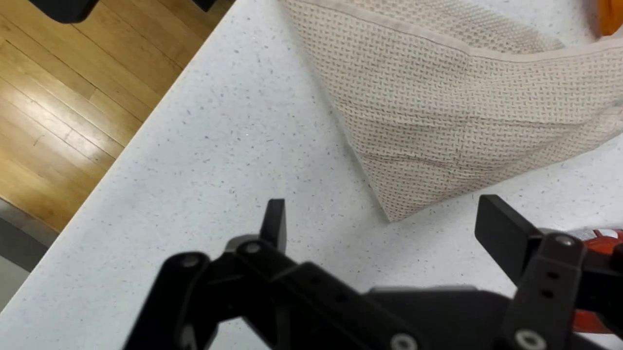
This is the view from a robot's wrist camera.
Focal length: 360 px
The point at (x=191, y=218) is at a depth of 0.343 metres.
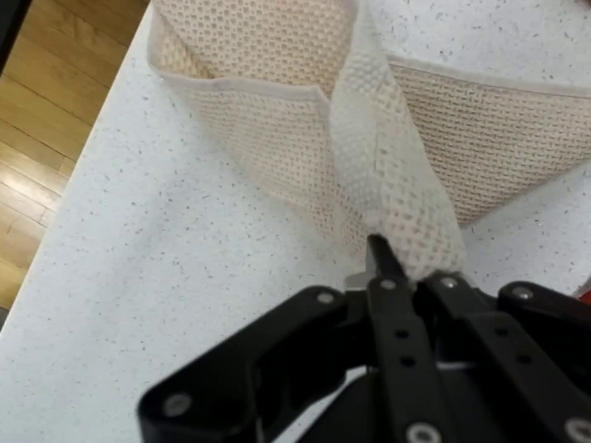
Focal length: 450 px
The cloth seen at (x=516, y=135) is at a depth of 0.284 metres.
